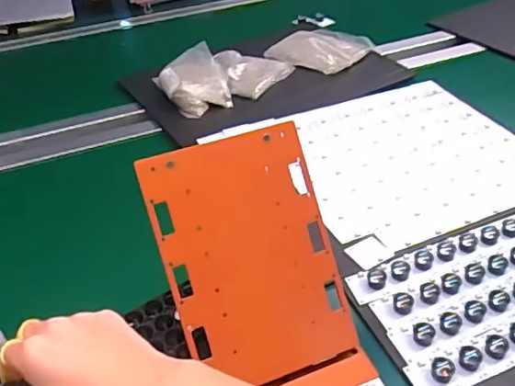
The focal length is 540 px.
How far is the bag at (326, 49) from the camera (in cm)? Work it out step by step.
Endpoints: (263, 55), (374, 45)
True size ~ 23.4 cm
Apparent size = sqrt((374 - 263)**2 + (55 - 45)**2) = 111 px
Distance = focal length * true size / apparent size = 540 * 23.4 / 111 = 113.8 cm
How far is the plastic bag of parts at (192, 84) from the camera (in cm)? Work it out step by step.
Endpoints: (194, 45), (231, 107)
True size ~ 13.7 cm
Apparent size = sqrt((231 - 194)**2 + (107 - 45)**2) = 72 px
Distance = focal length * true size / apparent size = 540 * 13.7 / 72 = 102.8 cm
